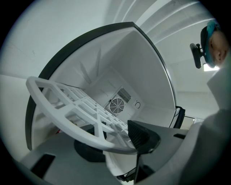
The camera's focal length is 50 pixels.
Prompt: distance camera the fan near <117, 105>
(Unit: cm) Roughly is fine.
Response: 28 cm

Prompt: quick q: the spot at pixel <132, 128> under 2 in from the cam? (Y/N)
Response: N

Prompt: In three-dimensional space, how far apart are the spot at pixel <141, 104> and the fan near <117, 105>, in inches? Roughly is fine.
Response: 7 in

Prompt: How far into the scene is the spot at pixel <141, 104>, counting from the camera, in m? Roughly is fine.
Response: 0.36 m

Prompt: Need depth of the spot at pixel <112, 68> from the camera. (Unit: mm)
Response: 272 mm

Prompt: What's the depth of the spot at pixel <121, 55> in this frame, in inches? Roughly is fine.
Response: 7 in

